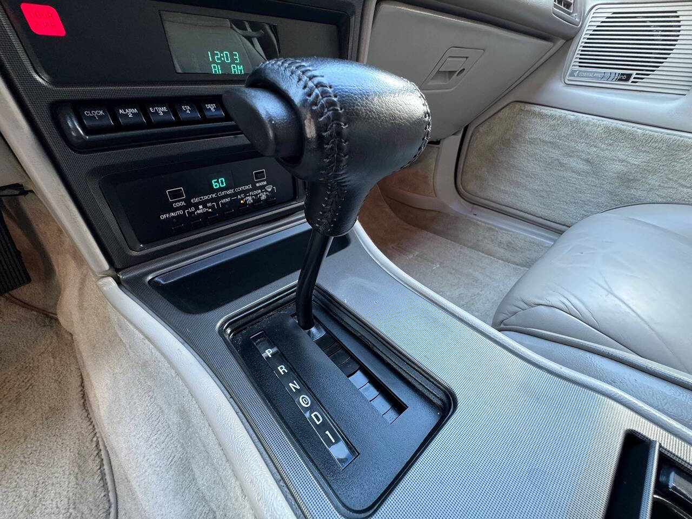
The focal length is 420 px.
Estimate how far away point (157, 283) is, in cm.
41.9
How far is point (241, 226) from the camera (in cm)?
47.8
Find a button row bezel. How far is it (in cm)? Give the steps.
Pixel: (136, 133)
Edge pixels: (59, 126), (236, 125)
Apparent size = √((236 − 59)² + (126 − 125)²) = 177 px
True size ≈ 14.7 cm
Distance from the camera = focal length × true size / apparent size = 420 × 14.7 / 177 = 34.9 cm
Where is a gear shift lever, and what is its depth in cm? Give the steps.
Pixel: (329, 140)
Edge pixels: (313, 325), (329, 59)
Apparent size = √((329 − 313)² + (325 − 59)²) = 266 px
True size ≈ 15.6 cm
Distance from the camera = focal length × true size / apparent size = 420 × 15.6 / 266 = 24.6 cm
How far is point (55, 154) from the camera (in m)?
0.326
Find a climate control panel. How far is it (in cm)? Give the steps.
Pixel: (195, 199)
Edge pixels: (113, 211), (294, 182)
Apparent size = √((294 − 113)² + (211 − 182)²) = 183 px
True size ≈ 18.8 cm
Distance from the camera = focal length × true size / apparent size = 420 × 18.8 / 183 = 43.1 cm
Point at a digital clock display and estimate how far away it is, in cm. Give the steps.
Pixel: (218, 44)
Edge pixels: (167, 37), (277, 48)
Apparent size = √((277 − 167)² + (48 − 37)²) = 111 px
True size ≈ 9.9 cm
Distance from the camera = focal length × true size / apparent size = 420 × 9.9 / 111 = 37.5 cm
